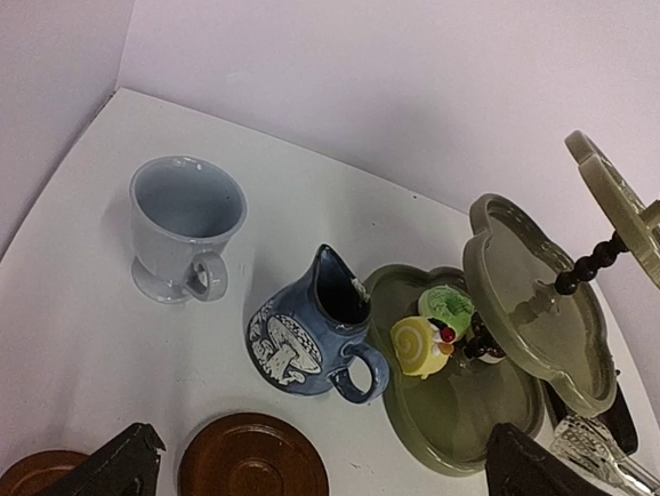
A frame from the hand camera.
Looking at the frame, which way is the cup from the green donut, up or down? up
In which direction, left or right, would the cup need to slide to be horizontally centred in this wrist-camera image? right
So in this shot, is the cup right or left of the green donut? left
